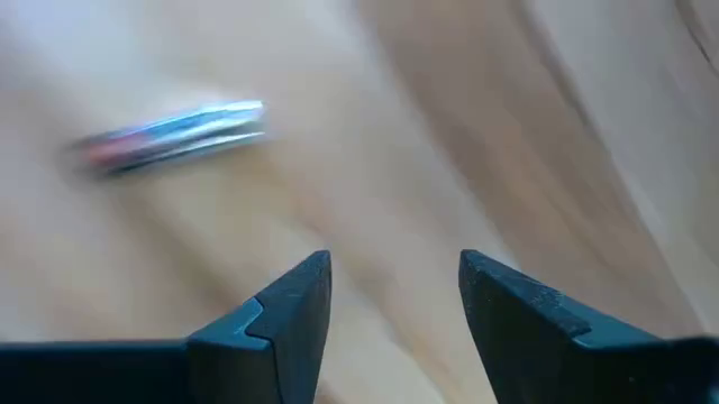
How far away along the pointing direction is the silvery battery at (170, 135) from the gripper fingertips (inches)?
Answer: 0.9 inches.
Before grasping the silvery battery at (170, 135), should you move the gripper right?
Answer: No.
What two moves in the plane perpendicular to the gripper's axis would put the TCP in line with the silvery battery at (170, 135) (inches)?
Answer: 2.9 inches to the left, 1.4 inches up.
